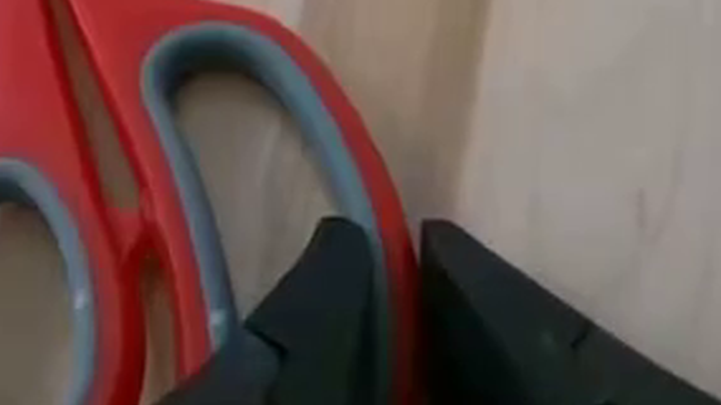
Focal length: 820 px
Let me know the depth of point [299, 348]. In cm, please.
7.2 centimeters
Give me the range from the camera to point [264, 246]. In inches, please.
4.0 inches
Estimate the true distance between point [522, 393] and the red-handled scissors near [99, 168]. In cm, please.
6.6 centimeters
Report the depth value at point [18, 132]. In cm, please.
10.5 centimeters
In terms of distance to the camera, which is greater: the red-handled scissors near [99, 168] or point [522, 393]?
the red-handled scissors near [99, 168]
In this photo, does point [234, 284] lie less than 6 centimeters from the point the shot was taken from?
no
